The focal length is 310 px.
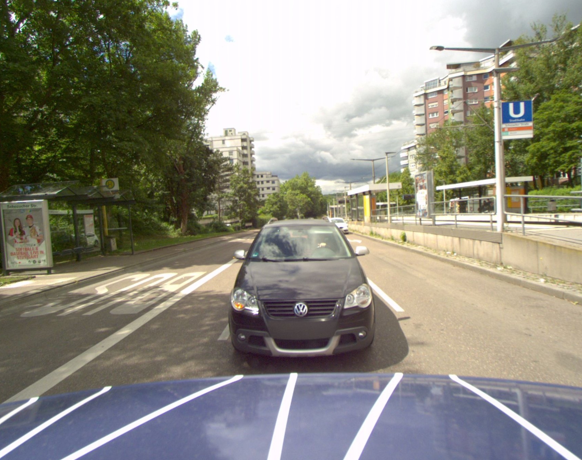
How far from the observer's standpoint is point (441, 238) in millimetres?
10738

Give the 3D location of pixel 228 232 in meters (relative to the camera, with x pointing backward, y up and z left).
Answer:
(-33.94, -0.28, 6.77)

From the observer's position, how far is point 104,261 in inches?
514

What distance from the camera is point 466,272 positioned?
8.04 meters

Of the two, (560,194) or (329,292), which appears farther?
(560,194)

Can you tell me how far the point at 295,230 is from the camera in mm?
4908

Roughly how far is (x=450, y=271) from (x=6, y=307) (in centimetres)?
1024

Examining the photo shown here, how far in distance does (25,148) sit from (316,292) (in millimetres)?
15513

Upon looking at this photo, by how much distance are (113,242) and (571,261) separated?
15.7 metres

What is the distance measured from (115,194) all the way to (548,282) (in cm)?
1430

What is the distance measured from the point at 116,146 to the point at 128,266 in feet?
16.8

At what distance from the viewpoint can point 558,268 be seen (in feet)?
19.0

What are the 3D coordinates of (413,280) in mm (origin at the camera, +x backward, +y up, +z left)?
(-7602, -1231, -2995)

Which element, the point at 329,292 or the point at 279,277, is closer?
the point at 329,292

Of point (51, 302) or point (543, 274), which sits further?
point (51, 302)

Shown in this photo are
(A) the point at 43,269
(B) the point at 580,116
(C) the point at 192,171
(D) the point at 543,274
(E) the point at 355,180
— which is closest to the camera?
(D) the point at 543,274

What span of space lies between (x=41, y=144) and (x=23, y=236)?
8429 mm

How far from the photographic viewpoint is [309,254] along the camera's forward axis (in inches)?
198

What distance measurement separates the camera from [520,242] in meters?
6.83

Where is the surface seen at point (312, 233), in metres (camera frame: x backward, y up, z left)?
(-4.70, -0.04, -0.33)

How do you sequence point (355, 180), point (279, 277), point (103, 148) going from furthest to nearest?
point (355, 180)
point (103, 148)
point (279, 277)

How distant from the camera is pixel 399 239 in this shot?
1547 cm

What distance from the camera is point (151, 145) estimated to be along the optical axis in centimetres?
1441
